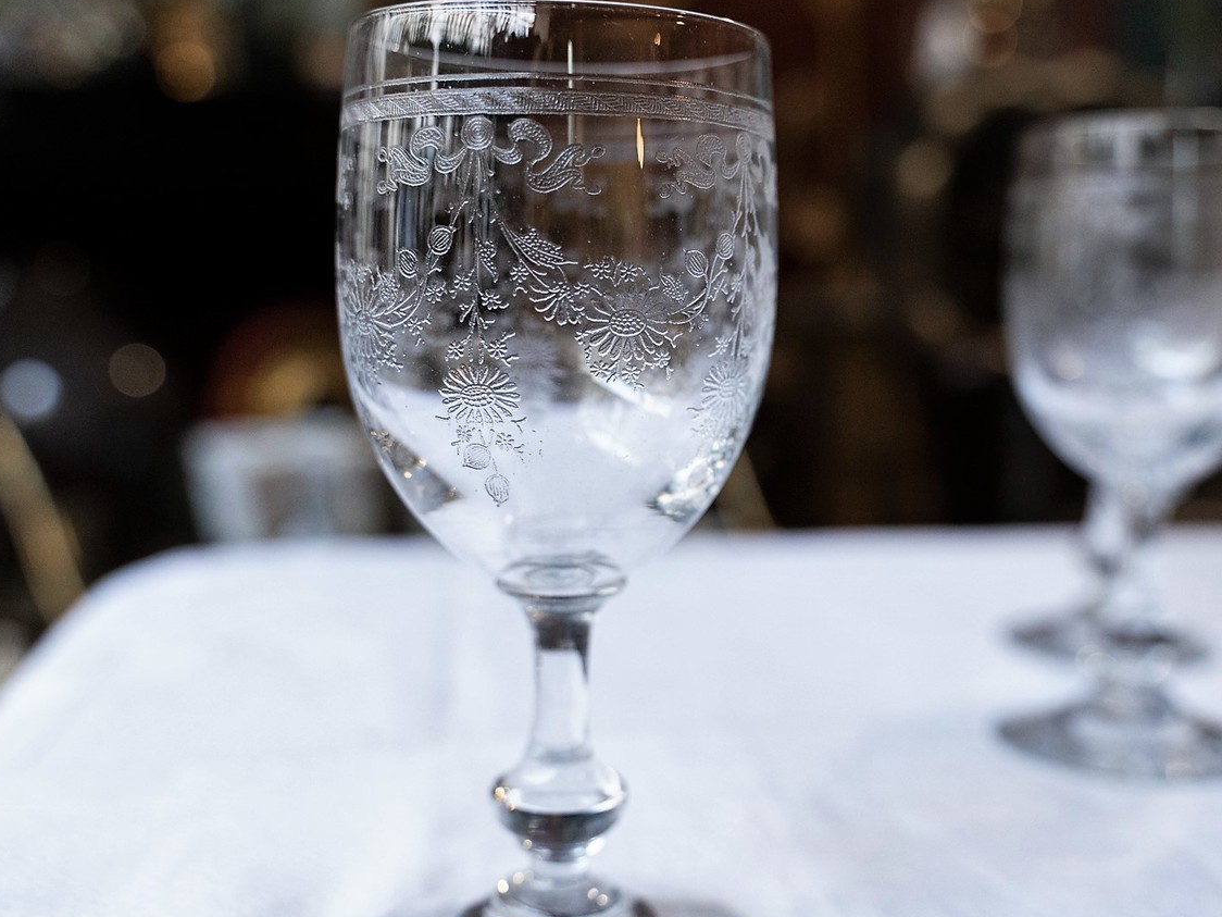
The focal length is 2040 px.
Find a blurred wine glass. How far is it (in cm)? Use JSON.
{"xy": [1148, 376], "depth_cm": 45.8}
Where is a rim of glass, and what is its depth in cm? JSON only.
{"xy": [561, 3], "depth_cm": 29.1}
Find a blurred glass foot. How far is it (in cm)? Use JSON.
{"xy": [1135, 743], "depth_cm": 44.2}
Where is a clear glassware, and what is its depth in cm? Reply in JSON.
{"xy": [555, 444], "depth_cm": 29.2}
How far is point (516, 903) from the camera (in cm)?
32.7
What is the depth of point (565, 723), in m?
0.321
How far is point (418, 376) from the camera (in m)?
0.294
